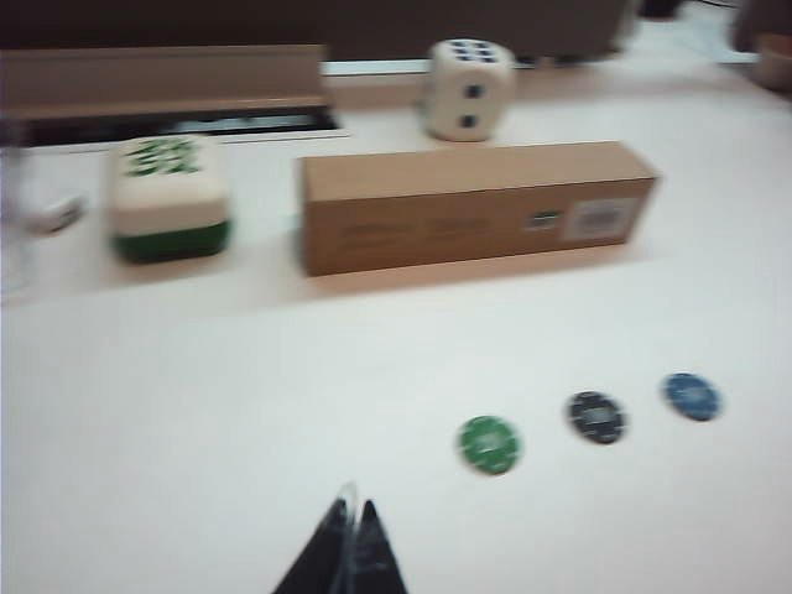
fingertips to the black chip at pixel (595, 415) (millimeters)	304
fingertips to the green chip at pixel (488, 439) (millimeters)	261
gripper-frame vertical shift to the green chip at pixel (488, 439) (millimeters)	164 down
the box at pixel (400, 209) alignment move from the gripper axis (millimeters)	1 right and 66 down
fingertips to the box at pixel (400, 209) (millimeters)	341
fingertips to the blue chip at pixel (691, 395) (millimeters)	356
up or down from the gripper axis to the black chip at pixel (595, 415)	down
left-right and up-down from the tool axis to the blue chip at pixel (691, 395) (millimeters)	201 right and 165 down
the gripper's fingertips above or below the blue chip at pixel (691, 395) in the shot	below
